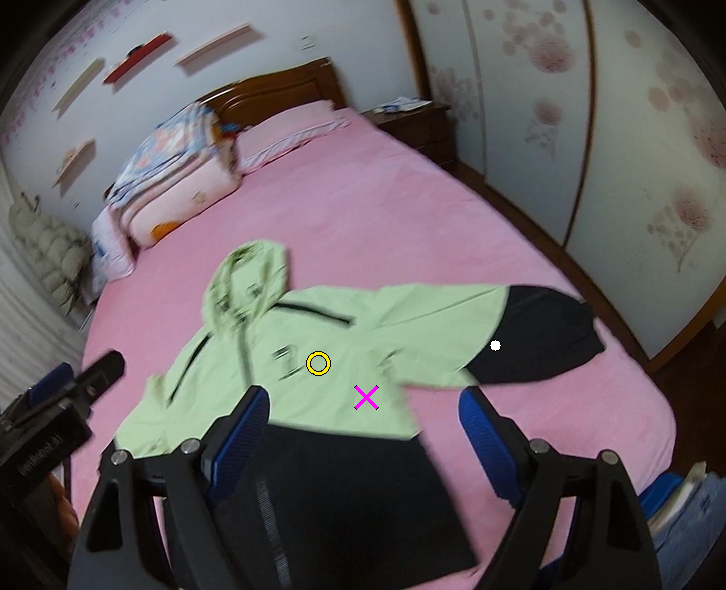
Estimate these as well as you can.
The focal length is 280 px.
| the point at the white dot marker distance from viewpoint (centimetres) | 41.3 |
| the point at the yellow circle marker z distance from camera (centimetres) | 48.4 |
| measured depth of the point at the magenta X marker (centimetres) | 42.4 |
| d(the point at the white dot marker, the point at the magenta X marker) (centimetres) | 22.4 |
